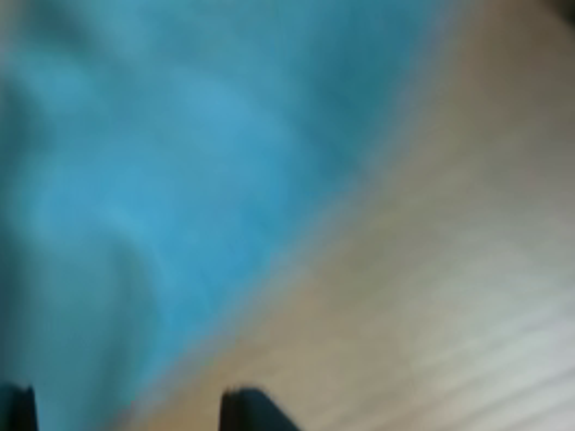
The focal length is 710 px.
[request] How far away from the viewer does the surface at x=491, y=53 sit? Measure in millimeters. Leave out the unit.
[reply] 229
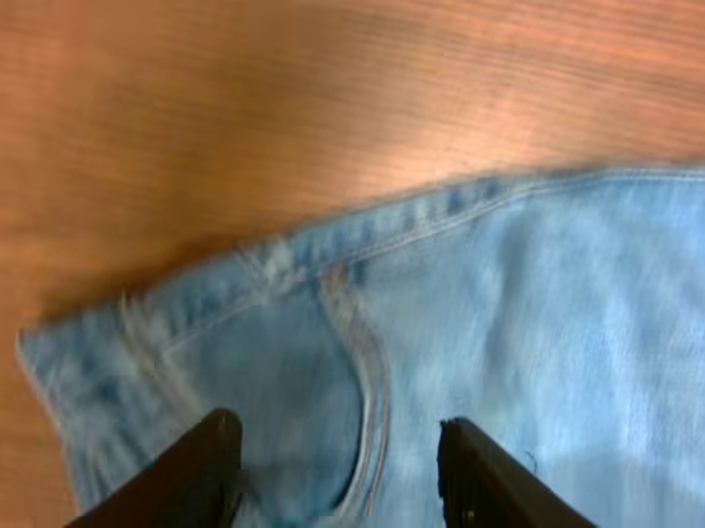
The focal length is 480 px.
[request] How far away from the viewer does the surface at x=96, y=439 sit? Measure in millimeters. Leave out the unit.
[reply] 178
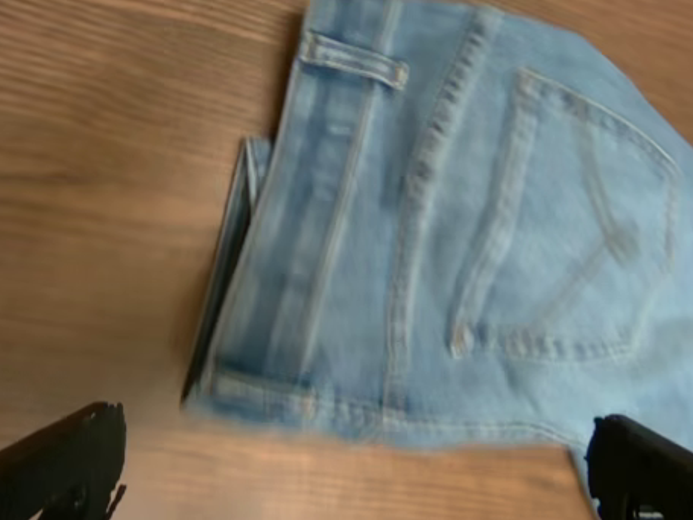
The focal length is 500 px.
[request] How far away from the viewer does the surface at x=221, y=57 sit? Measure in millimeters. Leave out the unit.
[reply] 253
